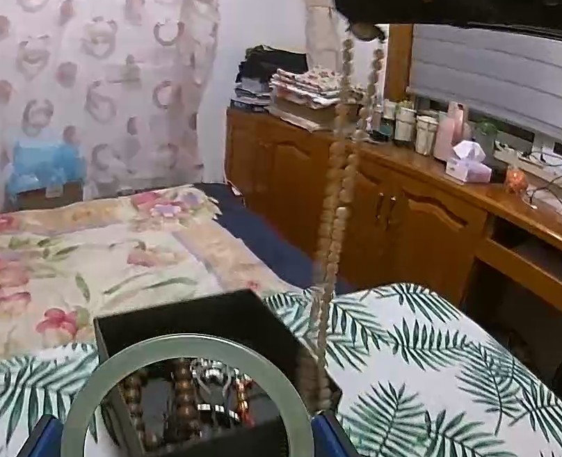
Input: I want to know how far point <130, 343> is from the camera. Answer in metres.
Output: 0.29 m
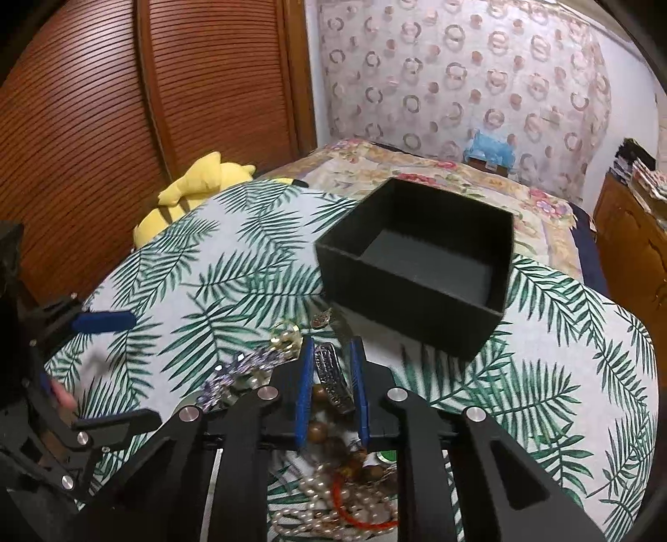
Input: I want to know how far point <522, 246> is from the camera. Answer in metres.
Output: 0.66 m
